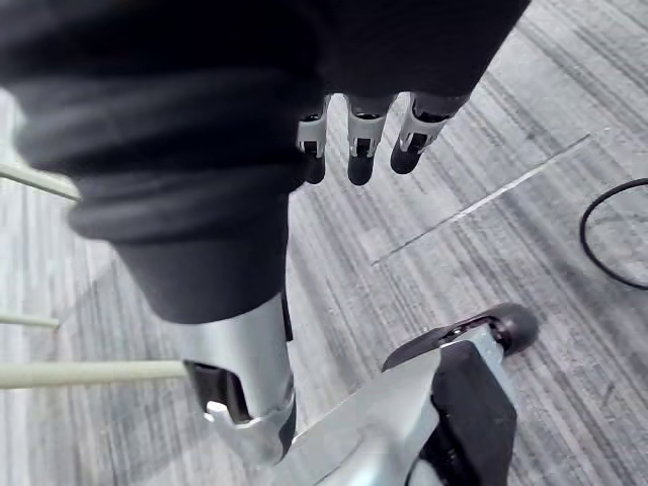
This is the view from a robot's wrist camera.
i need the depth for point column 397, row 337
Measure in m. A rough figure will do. 0.42
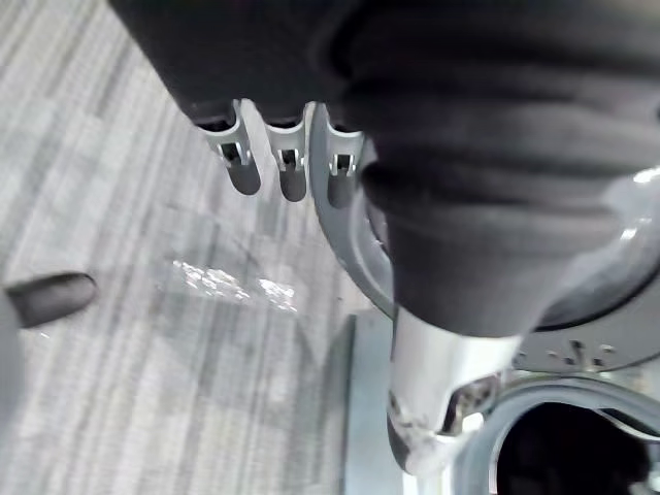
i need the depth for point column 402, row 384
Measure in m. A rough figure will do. 0.12
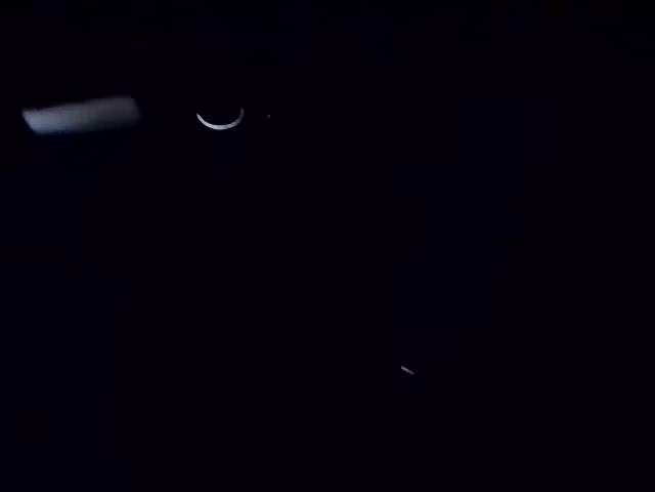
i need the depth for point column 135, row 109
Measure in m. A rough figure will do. 0.07
